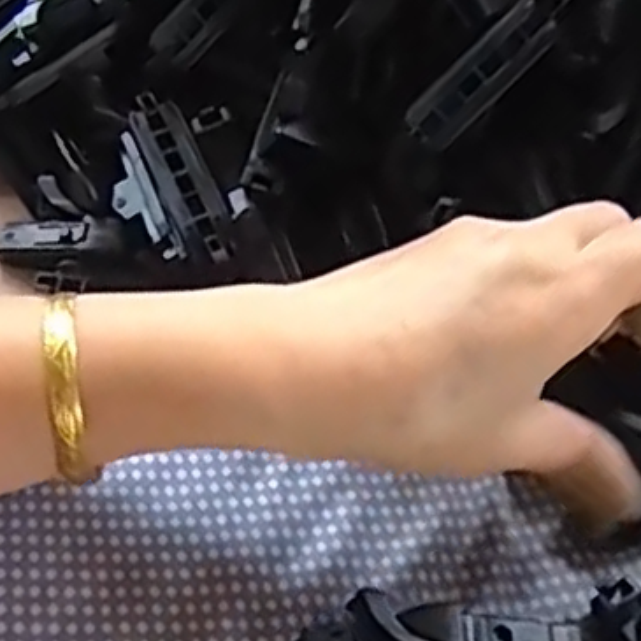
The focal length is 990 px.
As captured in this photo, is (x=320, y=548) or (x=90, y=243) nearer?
(x=320, y=548)

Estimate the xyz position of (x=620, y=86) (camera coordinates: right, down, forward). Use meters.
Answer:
(0.095, -0.075, 0.329)

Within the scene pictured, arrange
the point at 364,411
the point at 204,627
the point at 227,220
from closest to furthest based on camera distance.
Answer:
the point at 364,411 < the point at 204,627 < the point at 227,220

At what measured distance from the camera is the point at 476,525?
0.323 meters

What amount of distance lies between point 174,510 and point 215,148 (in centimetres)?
12.3

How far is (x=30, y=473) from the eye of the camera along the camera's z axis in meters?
0.281

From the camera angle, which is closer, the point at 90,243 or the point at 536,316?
the point at 536,316

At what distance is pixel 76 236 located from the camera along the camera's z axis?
0.344 metres

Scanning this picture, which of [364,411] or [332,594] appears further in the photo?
[332,594]

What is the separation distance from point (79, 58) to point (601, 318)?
20.8 cm

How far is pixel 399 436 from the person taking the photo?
26.2 centimetres

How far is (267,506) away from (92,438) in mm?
73

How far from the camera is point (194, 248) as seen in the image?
1.095 ft

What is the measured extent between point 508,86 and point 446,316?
0.356ft

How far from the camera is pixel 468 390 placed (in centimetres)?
26.1

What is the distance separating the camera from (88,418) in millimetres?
262

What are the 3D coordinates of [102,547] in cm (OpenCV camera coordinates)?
(-6.7, 6.9, 30.5)

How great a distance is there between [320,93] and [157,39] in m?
0.065

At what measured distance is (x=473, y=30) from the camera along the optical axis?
33.0 cm

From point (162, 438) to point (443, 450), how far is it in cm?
7.5

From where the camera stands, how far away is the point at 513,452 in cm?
28.3

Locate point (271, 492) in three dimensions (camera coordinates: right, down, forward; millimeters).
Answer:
(-16, 54, 320)

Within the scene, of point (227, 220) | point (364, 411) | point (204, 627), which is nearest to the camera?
point (364, 411)
